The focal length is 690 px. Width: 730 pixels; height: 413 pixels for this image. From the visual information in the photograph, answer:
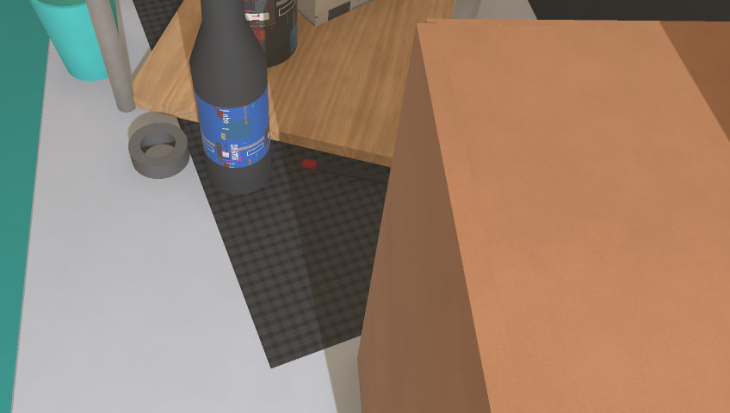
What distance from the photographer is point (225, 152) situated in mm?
593

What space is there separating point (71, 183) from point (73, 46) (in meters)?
0.137

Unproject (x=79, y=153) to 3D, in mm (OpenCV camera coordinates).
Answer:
(-270, -50, 655)

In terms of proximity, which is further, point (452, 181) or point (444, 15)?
point (444, 15)

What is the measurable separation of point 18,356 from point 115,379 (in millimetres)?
79

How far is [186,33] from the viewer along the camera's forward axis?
741mm

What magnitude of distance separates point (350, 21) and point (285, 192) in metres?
0.238

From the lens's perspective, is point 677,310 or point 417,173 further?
point 417,173

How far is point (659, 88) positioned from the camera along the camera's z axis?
27.3 centimetres

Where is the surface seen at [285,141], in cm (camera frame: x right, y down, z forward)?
(-7.8, -6.4, 68.2)

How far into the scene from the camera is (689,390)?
0.654 ft

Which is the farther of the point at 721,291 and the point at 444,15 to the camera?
the point at 444,15

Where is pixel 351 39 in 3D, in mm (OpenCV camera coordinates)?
(-15, -183, 758)

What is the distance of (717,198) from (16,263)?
160.9 cm

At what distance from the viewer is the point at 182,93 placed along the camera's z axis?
69.1 centimetres

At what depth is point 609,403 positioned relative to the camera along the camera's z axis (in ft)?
0.639

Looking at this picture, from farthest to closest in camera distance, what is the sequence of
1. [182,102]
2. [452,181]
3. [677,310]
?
[182,102]
[452,181]
[677,310]

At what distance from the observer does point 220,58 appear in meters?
0.516

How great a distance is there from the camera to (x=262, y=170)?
0.631m

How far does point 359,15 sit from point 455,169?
1.906ft

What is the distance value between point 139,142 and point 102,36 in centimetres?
9.8

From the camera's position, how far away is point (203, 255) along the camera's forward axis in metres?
0.601

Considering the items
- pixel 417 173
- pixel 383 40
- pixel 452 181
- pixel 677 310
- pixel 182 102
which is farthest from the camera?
pixel 383 40
